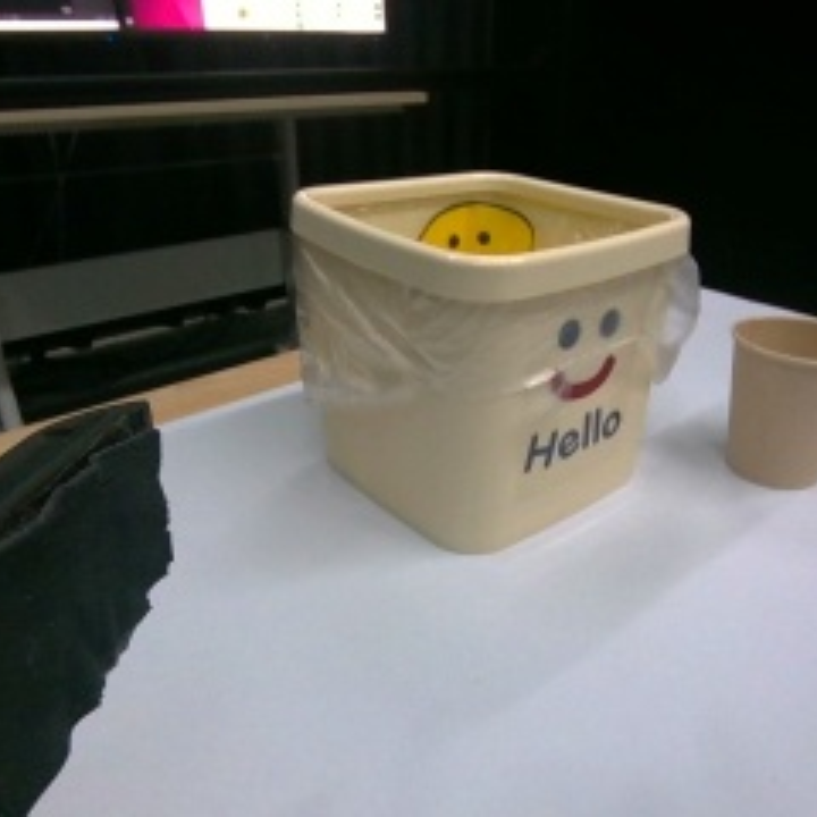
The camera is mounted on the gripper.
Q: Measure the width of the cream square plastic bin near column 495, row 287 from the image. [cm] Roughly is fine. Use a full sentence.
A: Width-wise, the cream square plastic bin near column 495, row 287 comes in at 19 cm.
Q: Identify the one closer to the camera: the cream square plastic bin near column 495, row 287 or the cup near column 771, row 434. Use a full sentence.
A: In this photo, of the cream square plastic bin near column 495, row 287 and the cup near column 771, row 434, the one closer to the camera is the cream square plastic bin.
